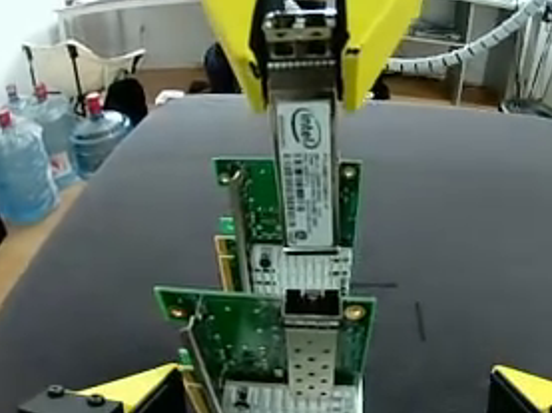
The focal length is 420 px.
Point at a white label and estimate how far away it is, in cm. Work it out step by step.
Location: (303, 124)
Edges: (279, 175), (332, 174)
Size in the image = sqrt((332 - 279)^2 + (175 - 174)^2) = 53 px
Actual size ≈ 1.5 cm
Depth = focal length * actual size / size in the image = 420 * 1.5 / 53 = 11.9 cm
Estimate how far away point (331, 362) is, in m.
0.12
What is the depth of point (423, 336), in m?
0.29
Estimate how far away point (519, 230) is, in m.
0.39
